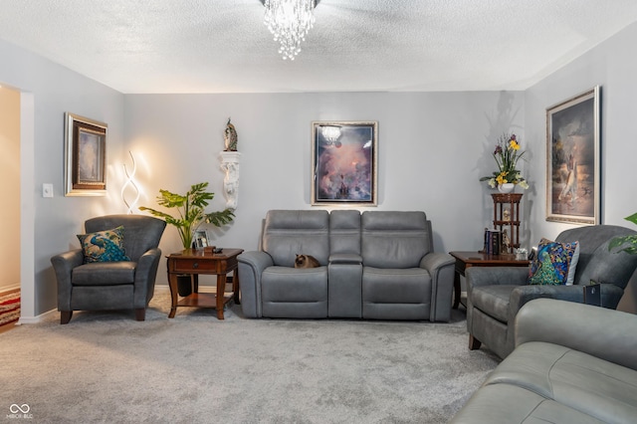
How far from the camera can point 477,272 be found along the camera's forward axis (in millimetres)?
3287

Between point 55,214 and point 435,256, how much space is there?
357 centimetres

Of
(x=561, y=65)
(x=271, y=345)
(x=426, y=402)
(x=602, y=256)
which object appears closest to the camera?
(x=426, y=402)

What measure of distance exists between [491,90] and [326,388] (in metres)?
3.86

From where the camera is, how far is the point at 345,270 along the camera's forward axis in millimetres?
4012

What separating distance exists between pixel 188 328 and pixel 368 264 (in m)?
1.84

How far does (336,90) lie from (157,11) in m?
2.40

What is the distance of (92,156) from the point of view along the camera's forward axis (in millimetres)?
4590

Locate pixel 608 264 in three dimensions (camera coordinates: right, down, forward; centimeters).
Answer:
(178, 32, 271)

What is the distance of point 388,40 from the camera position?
3477mm

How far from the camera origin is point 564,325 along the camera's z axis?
1.86 m

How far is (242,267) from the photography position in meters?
4.05

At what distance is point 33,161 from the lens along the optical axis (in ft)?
12.5

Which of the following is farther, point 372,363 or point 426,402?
point 372,363

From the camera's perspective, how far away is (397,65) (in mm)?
4113

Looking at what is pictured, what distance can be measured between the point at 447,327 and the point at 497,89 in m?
2.72

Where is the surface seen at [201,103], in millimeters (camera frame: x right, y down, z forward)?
(-1366, -1273, 5176)

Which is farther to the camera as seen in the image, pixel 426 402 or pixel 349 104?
pixel 349 104

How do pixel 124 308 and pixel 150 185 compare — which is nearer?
pixel 124 308

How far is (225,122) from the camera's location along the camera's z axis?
5.16 m

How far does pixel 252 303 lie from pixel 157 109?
2.68 m

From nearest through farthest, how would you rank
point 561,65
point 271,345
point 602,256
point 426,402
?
point 426,402, point 602,256, point 271,345, point 561,65

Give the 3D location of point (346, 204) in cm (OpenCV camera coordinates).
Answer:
(32, -8, 504)
